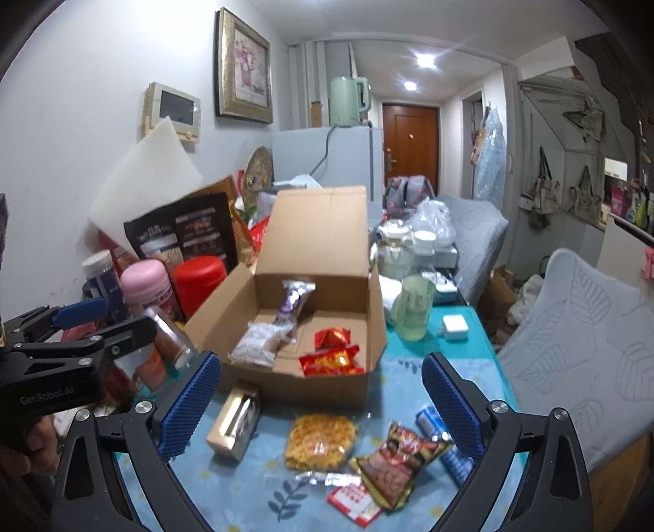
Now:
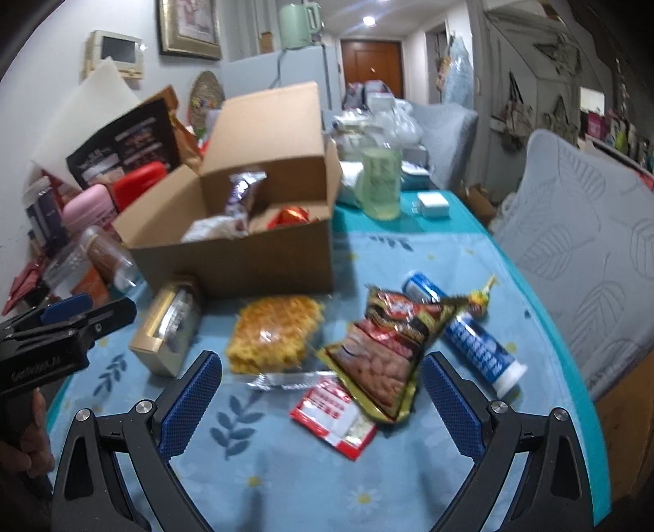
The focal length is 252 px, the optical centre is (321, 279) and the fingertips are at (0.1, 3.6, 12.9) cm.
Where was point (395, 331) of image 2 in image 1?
[403, 459]
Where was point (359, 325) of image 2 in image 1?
[382, 452]
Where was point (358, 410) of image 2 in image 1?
[372, 500]
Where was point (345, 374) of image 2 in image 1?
[367, 477]
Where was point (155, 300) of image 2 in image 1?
[226, 404]
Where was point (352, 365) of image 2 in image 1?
[373, 474]
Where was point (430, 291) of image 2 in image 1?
[435, 423]
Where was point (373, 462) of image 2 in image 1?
[377, 529]
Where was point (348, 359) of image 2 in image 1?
[371, 470]
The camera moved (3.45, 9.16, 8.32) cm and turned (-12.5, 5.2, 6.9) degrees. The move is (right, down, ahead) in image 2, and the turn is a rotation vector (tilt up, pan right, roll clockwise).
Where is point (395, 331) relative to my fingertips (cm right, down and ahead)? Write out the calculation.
In image 1: (403, 459)
Lens distortion: too large to triangulate
Estimated depth ~ 15.8 cm
Right of the camera ~ 4.9 cm
Down from the camera ~ 3.4 cm
From the fingertips = (right, down, depth) - fingertips = (4.9, 3.4, 15.8) - (0.1, 3.6, 12.9) = (4.8, -0.2, 2.9) cm
Would the fingertips close on that exact spot? no
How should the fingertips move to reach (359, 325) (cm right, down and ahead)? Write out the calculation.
In image 1: (382, 452)
Lens distortion: too large to triangulate
Estimated depth ~ 17.3 cm
Right of the camera = (x - centre x) * depth / focal length = (359 - 321) * 17.3 / 252 = 2.6 cm
Down from the camera = (y - centre y) * depth / focal length = (325 - 279) * 17.3 / 252 = 3.2 cm
From the fingertips = (right, down, depth) - fingertips = (2.6, 3.2, 17.3) - (0.1, 3.6, 12.9) = (2.5, -0.4, 4.4) cm
Would the fingertips close on that exact spot? no
